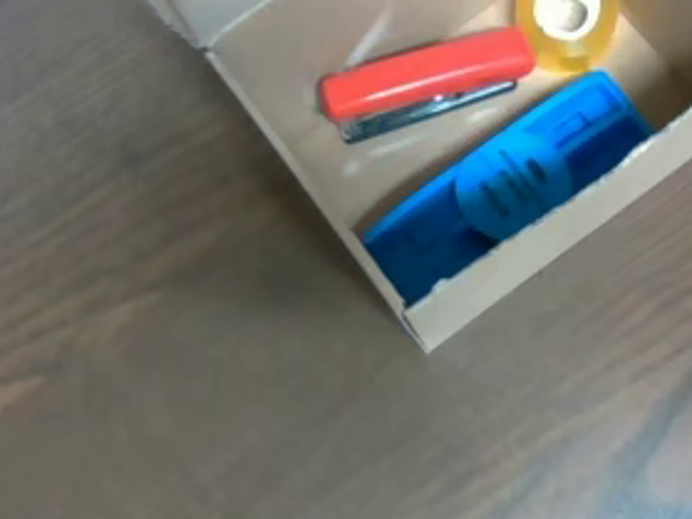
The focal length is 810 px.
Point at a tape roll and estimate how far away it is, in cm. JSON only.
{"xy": [566, 6], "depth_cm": 40.1}
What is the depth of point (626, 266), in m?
0.388
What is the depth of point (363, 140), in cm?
39.9
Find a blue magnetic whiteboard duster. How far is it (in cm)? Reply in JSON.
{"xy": [571, 137], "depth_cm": 37.6}
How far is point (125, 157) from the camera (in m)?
0.415
